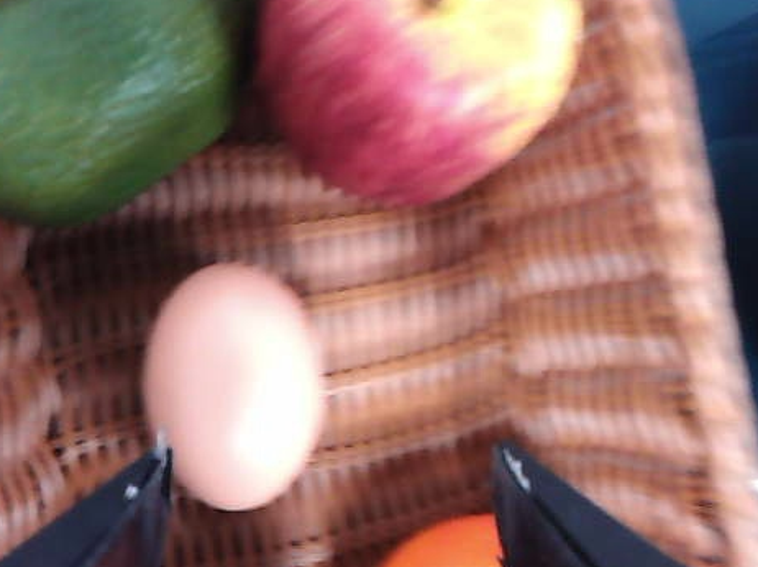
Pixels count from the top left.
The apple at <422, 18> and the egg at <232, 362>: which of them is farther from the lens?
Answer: That would be the egg.
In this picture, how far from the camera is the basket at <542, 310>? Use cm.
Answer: Its depth is about 20.9 cm.
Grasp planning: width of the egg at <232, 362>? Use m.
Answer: It measures about 0.043 m.
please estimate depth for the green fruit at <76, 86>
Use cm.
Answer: Roughly 15.2 cm from the viewpoint.
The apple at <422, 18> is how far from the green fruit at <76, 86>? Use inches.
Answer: That's roughly 2.8 in.
